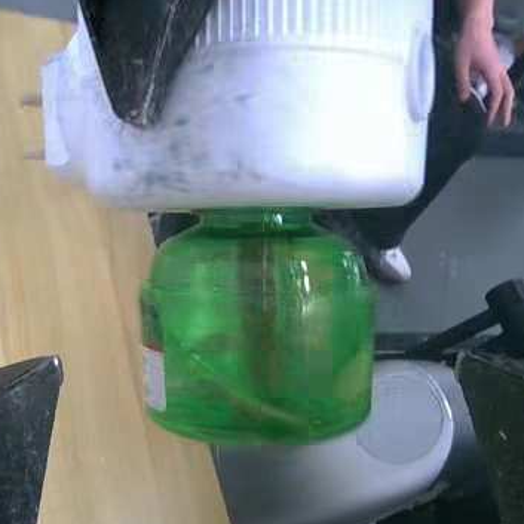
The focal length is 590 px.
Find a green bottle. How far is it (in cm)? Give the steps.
Location: (259, 327)
Edge pixels: (143, 327), (373, 327)
Apparent size = 373 - 143 = 230 px
Physical size ≈ 4.1 cm
Depth = focal length × physical size / apparent size = 590 × 4.1 / 230 = 10.5 cm
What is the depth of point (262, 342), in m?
0.10
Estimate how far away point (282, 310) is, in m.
0.10
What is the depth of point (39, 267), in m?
0.34
